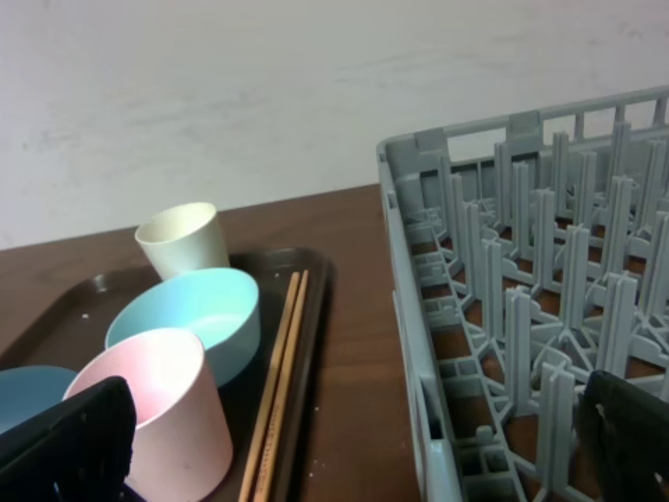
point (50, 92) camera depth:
57.5 centimeters
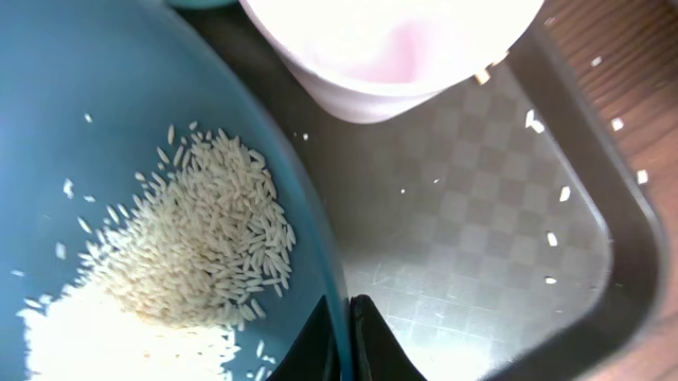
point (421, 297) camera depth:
15.9 centimeters
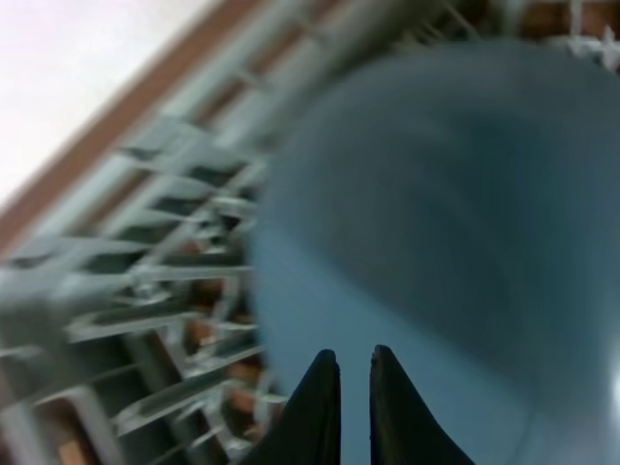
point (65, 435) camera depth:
23.9 centimeters
